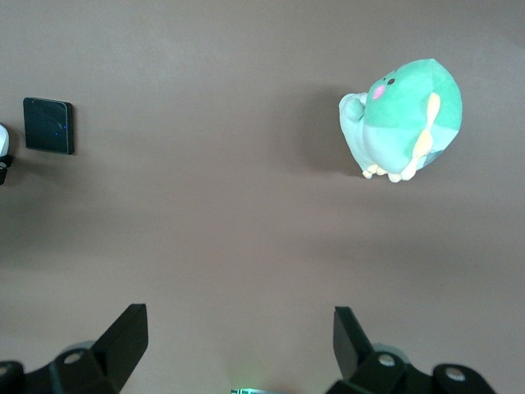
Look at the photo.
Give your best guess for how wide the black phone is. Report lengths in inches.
around 3.0 inches
